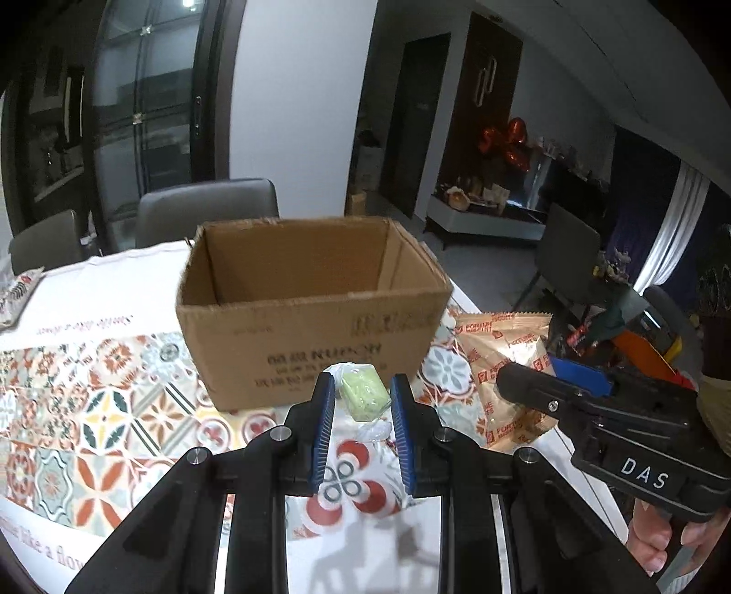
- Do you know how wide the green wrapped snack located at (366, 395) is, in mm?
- About 20 millimeters
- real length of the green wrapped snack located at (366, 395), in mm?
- About 30 millimeters
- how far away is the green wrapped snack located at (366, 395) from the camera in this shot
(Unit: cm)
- About 11.7 centimeters
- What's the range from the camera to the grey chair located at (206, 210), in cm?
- About 55.4 centimeters
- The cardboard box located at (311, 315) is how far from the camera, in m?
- About 0.204 meters
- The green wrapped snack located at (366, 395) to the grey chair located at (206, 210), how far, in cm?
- About 63.0 centimeters
